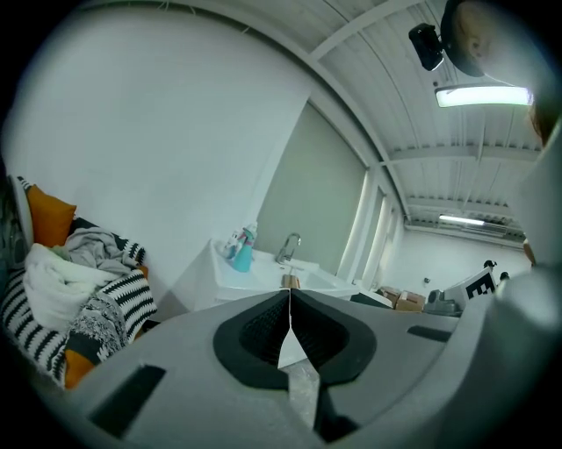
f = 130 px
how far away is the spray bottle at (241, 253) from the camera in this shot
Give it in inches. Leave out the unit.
24.1
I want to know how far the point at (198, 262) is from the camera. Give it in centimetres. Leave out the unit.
76.5
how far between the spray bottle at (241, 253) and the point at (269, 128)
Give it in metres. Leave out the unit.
0.933
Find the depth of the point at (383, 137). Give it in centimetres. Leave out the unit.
160.9
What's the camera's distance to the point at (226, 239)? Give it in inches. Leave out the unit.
33.1
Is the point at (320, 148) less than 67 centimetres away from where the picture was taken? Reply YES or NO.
NO.
